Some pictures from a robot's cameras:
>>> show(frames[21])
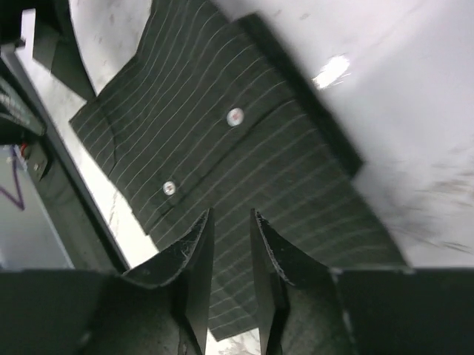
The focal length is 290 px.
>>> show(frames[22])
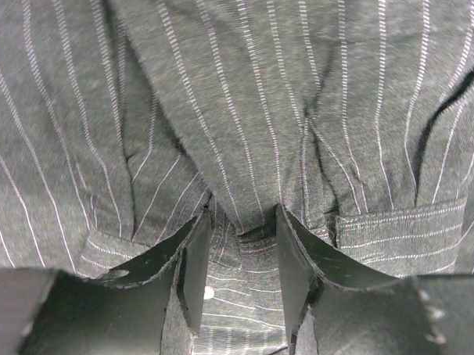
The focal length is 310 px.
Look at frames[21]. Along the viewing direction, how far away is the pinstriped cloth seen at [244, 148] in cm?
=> 20.8
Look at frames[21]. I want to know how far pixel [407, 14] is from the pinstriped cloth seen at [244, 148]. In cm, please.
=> 13.1
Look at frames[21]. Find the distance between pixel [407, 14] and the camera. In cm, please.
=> 17.6
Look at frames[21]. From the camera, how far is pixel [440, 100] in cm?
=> 17.5
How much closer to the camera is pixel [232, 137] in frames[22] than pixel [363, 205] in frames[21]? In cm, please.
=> 6.2
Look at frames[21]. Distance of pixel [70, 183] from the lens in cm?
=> 46.2
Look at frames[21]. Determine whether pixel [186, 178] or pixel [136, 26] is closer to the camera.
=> pixel [186, 178]
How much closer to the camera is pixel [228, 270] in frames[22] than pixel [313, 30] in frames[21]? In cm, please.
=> 5.4
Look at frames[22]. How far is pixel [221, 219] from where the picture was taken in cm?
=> 14.7
